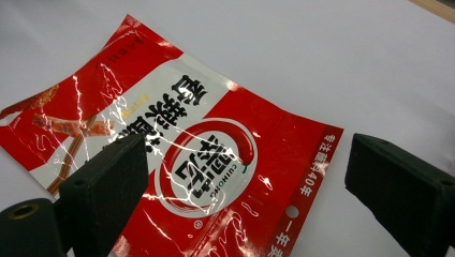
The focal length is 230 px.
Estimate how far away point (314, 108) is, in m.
0.211
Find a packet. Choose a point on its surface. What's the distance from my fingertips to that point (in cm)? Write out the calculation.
Where the fingertips would meet: pixel (245, 146), depth ≈ 11.2 cm
Packet: pixel (239, 154), depth ≈ 17.4 cm
Ahead = object depth - fingertip depth = 17.4 - 11.2 = 6.2 cm
Right of the fingertips ≈ 0.1 cm
Down from the fingertips ≈ 1.1 cm
Total distance = sqrt(ahead^2 + right^2 + down^2) = sqrt(6.2^2 + 0.1^2 + 1.1^2) = 6.3 cm
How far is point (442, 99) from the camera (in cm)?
23.3
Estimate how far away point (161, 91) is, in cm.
19.1
